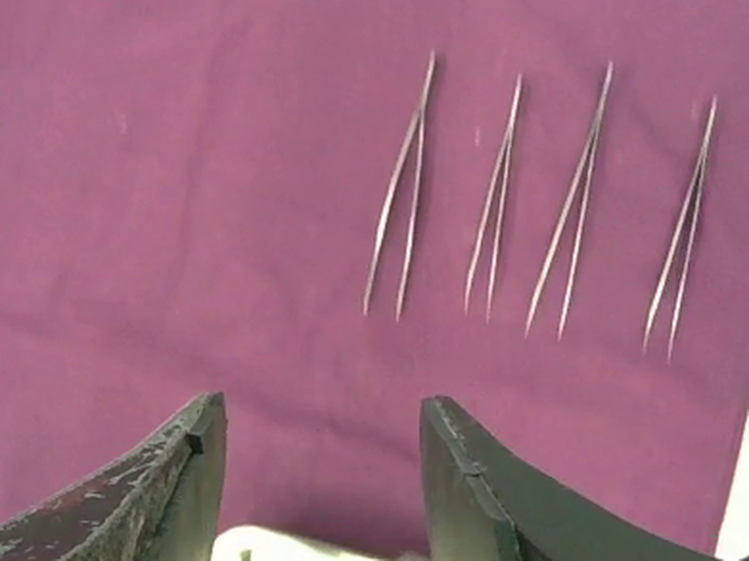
the cloth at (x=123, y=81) left-right offset from the jaws - Left 0.125 m.
the thin metal instrument at (x=583, y=177) L/R of the jaws - Right.
fingertips to the cloth along approach axis - 0.305 m.
forward gripper travel left to the thin metal instrument at (x=583, y=177) - 0.201 m.
